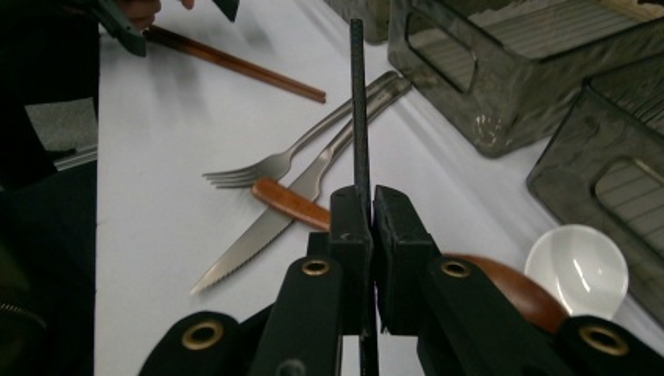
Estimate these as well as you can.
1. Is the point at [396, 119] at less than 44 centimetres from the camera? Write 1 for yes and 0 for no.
1
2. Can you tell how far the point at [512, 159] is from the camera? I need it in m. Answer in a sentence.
Along the camera's viewing axis, the point at [512, 159] is 0.234 metres out.
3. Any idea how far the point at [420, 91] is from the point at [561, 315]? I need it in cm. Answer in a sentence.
The point at [420, 91] and the point at [561, 315] are 19.3 centimetres apart.
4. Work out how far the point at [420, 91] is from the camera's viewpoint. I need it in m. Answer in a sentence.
The distance from the camera to the point at [420, 91] is 0.283 metres.
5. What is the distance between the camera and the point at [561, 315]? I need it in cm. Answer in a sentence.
The distance from the camera to the point at [561, 315] is 14.8 centimetres.
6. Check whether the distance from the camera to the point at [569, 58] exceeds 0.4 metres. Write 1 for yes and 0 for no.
0
